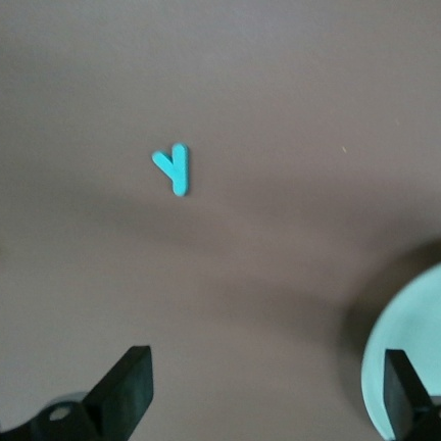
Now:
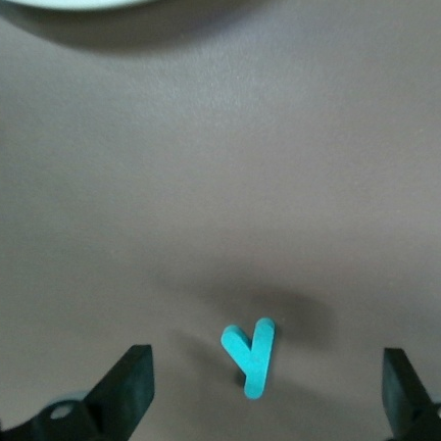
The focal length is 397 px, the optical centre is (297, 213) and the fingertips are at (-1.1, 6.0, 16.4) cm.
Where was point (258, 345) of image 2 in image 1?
[177, 160]
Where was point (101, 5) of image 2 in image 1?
out of view
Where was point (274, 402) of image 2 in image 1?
[196, 199]
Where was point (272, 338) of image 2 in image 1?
[185, 155]
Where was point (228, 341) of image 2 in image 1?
[157, 159]
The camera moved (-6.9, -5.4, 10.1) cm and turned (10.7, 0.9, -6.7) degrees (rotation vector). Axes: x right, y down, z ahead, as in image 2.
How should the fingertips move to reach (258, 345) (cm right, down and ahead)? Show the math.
Match in image 1: (177, 160)
Lens distortion: small
Without the rotation = (177, 160) rotated by (-10.7, -0.9, 6.7) degrees = (174, 220)
Parallax in y = 220 - 345 = -125 px
Pixels from centre = 220 - 213 = 7 px
Depth = (focal length × move down - pixels from centre × move ahead) / parallax = (397 × (-5.4) - 7 × 10.1) / (-125) = (-2143.8 - 70.7) / (-125) = -2214.5 / (-125) = 17.7 cm
Right of the camera = (x - centre x) × depth / focal length = (258 - 297) × 17.7 / 397 = -1.7 cm
Down from the camera = (y - centre y) × depth / focal length = (345 - 213) × 17.7 / 397 = 5.9 cm
From the fingertips = (right, down, depth) - fingertips = (-1.7, 5.9, 17.7) - (-1.1, 6.0, 16.4) = (-0.6, -0.1, 1.3) cm
Between the fingers? maybe
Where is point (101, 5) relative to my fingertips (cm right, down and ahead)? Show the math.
Match in image 1: out of view, so can't triangulate
Estimated depth ≈ 15.0 cm
Right of the camera ≈ -7.5 cm
Down from the camera ≈ -8.0 cm
From the fingertips = (right, down, depth) - fingertips = (-7.5, -8.0, 15.0) - (-1.1, 6.0, 16.4) = (-6.4, -14.0, -1.4) cm
Between the fingers? no
